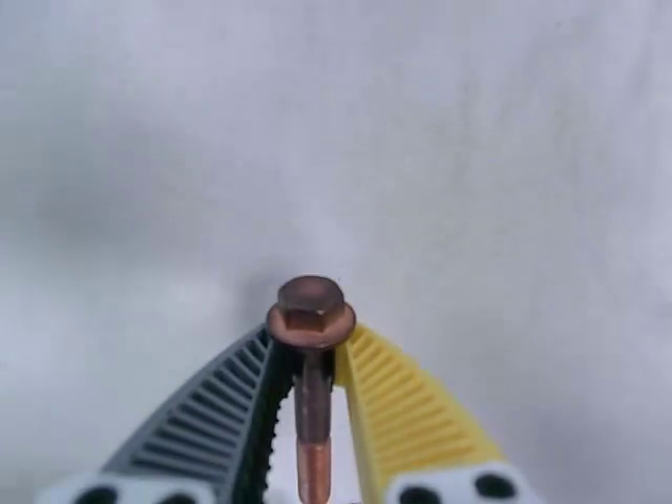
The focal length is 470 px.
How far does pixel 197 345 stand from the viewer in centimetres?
15.0

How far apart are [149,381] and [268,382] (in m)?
0.075

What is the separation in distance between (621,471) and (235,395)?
0.157 m

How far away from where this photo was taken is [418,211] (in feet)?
0.407

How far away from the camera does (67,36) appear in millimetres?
105

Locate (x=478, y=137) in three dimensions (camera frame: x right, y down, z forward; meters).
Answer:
(0.034, -0.028, 0.114)

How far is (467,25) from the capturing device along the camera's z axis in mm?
102

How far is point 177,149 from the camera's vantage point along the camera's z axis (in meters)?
0.118

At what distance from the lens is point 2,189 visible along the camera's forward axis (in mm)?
124

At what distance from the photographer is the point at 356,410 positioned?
0.099 meters

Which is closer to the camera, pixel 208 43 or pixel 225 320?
pixel 208 43

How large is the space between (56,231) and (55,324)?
0.034 m

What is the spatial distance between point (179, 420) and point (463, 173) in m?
0.085

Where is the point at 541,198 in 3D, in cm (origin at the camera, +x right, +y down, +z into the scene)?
(5.2, -1.4, 12.2)

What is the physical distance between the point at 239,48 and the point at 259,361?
7.0cm

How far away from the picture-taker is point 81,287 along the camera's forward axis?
13.9 centimetres

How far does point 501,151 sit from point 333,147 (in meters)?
0.041

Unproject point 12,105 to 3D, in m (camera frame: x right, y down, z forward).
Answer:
(-0.077, -0.035, 0.113)

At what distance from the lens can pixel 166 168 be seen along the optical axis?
0.120 meters

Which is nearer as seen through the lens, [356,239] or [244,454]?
[244,454]

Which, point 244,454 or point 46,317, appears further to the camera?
point 46,317
